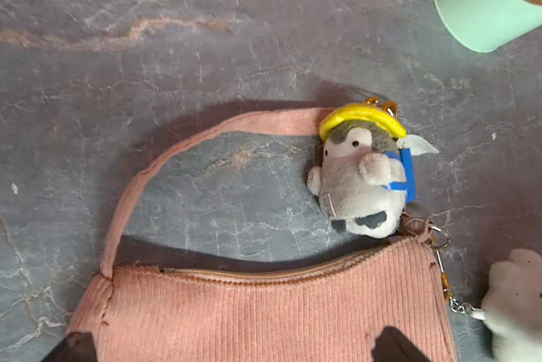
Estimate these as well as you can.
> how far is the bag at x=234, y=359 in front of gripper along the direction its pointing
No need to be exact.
7 cm from the fingertips.
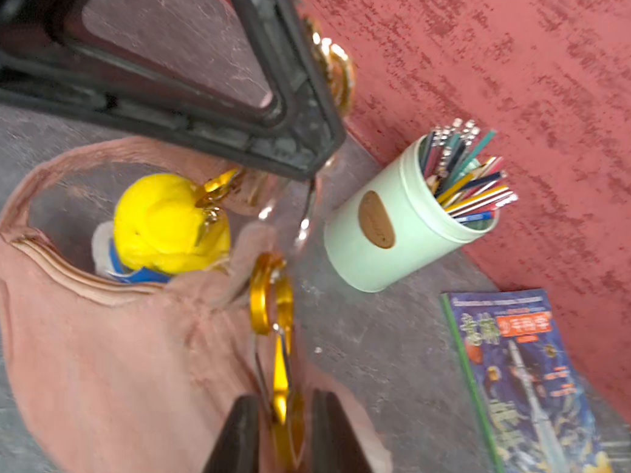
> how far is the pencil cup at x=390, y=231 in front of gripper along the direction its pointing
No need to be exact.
28 cm from the fingertips.
